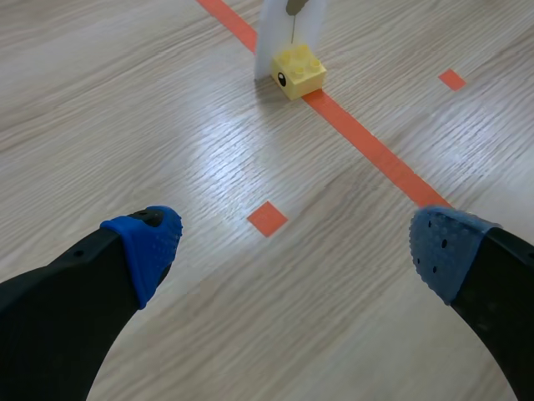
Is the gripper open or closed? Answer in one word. Open
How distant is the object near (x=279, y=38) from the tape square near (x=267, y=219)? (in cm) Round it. approximately 14 cm
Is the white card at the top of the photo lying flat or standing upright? It is standing upright.
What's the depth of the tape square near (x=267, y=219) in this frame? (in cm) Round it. approximately 23 cm
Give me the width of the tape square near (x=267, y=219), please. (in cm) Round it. approximately 2 cm
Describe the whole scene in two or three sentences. Two dark gripper fingers with blue textured tips reach in from the left and right over a pale wood-grain surface. A strip of orange-red tape runs diagonally across the surface, with small squares of the same colour on either side of it. Near the top, a yellow toy brick with an eye printed on it sits by a white upright piece that is partly cut off by the edge of the photo.
